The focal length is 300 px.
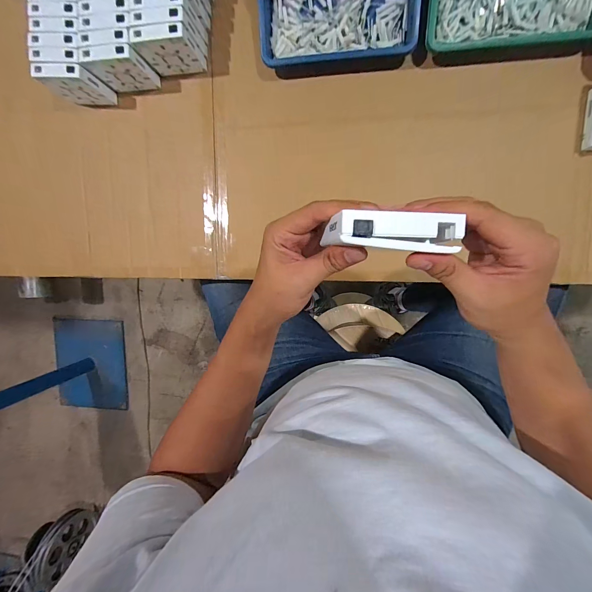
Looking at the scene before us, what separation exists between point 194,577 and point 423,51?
2.180ft

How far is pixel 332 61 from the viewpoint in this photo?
0.490 meters

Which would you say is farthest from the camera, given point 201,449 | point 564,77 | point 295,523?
point 564,77

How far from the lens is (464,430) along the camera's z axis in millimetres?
268

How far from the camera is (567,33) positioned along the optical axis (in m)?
0.416

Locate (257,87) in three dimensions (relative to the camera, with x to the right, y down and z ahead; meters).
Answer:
(-0.067, -0.363, 0.520)

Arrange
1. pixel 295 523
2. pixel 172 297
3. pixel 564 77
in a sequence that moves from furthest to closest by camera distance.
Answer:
pixel 172 297 → pixel 564 77 → pixel 295 523

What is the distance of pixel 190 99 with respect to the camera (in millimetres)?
541

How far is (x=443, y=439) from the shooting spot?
10.17 inches

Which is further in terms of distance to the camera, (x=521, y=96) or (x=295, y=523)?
(x=521, y=96)

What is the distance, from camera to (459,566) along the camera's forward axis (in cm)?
17.2

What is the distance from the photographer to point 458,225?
0.203 meters

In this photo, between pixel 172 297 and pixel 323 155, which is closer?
pixel 323 155

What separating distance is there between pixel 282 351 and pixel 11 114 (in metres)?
0.721

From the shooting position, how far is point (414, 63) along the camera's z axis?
47.4 cm

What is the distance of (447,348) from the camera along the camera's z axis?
0.491m

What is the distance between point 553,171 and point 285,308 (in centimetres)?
50.9

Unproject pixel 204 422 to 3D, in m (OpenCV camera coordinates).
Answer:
(-0.104, 0.145, 0.342)

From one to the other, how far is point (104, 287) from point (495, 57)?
159.8 cm

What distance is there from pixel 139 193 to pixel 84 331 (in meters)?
1.160

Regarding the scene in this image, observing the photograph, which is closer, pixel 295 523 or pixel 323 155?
pixel 295 523

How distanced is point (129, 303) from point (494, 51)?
1.499 m

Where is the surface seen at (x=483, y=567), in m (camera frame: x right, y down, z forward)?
(0.107, 0.154, 0.169)
